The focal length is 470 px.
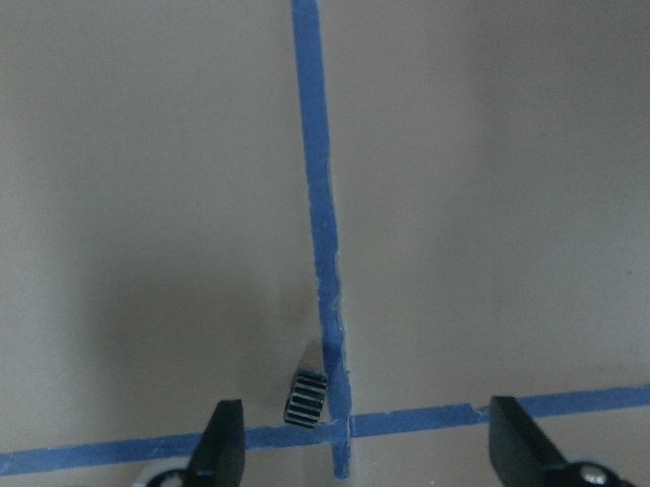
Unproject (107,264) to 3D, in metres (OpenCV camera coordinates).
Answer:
(-0.086, 0.007, 0.184)

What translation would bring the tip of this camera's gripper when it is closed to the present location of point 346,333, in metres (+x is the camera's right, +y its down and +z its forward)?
(-0.005, -0.022, 0.031)

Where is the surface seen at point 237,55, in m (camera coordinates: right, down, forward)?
(-0.034, -0.071, 0.175)

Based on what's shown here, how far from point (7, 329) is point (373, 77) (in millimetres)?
174

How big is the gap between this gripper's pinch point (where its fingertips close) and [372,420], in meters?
0.040

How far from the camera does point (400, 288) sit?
0.621 feet

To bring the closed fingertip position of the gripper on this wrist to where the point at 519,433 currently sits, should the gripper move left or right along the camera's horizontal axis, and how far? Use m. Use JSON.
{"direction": "right", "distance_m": 0.038}

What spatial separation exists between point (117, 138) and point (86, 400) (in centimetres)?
10.6

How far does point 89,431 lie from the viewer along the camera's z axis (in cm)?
19.3

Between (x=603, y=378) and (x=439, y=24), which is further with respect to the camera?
(x=603, y=378)

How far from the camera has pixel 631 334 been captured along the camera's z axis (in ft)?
0.641

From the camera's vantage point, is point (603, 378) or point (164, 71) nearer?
point (164, 71)

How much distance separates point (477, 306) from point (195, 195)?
0.121 meters

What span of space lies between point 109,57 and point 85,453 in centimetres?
15.8

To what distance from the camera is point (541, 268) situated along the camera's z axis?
7.49 inches

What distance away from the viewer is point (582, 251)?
190 mm

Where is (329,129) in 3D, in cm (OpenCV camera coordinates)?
(0.1, -4.4, 18.0)

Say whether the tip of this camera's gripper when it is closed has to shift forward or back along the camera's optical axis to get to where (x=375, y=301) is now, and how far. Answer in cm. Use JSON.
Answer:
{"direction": "forward", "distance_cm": 3.0}

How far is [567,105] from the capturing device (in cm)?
18.2

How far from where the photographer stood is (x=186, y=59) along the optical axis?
17.5 centimetres

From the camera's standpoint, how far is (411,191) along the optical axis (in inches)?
7.25

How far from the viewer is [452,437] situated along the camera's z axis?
19.9 centimetres

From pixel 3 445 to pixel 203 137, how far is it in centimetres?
15.2

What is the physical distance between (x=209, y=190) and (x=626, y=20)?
0.563 ft
